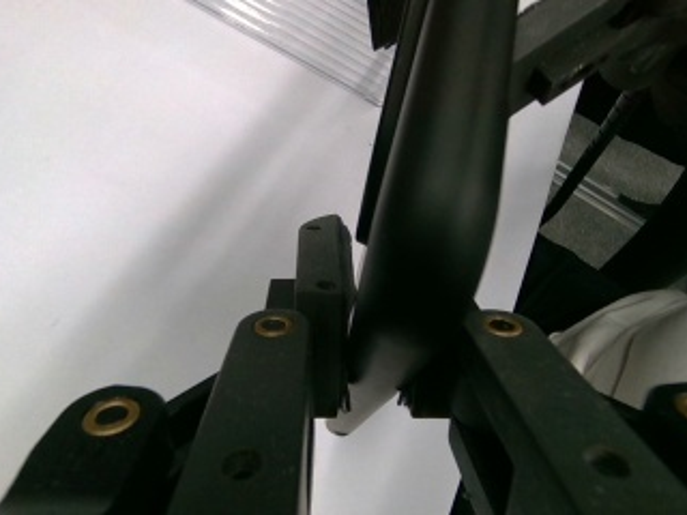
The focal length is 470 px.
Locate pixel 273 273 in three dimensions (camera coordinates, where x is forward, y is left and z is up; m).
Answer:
(0.243, 0.037, -0.008)

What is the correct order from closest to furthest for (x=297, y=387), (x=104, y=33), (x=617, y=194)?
1. (x=297, y=387)
2. (x=104, y=33)
3. (x=617, y=194)

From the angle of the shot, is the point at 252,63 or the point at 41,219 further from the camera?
the point at 252,63

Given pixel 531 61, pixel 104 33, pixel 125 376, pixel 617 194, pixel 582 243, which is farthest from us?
pixel 617 194

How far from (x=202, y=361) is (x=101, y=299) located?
0.182 ft

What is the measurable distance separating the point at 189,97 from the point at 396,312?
0.846 feet

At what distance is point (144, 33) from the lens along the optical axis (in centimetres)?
29.2

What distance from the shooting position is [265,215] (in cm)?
25.7

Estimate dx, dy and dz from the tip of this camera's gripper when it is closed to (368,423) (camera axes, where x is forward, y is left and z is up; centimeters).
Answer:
(11.1, -0.4, -7.8)

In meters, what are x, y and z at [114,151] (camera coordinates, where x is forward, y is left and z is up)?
(0.250, 0.124, 0.058)

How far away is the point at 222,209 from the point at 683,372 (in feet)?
0.925

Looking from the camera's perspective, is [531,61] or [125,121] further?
[125,121]

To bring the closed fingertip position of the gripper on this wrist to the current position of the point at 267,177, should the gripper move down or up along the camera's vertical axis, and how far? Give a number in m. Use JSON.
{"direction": "up", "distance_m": 0.049}

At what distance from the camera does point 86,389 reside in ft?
0.643

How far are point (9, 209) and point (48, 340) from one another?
0.071 m

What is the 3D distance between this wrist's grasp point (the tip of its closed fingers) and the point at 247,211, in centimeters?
15.8

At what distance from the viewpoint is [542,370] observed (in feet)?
0.212

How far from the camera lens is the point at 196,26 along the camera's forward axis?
306 millimetres

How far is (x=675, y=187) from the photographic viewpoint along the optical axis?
1.441 ft

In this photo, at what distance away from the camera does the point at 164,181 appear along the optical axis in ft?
0.819

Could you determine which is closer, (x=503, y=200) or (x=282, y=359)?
(x=282, y=359)

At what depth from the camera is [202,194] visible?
0.830ft

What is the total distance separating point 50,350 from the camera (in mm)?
199

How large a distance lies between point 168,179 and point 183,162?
14mm

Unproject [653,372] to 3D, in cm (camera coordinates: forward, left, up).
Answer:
(28.5, -18.8, -7.0)

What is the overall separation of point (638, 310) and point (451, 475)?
0.223 meters

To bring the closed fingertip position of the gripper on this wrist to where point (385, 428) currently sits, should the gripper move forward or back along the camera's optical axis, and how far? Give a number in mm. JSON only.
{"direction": "forward", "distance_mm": 112}
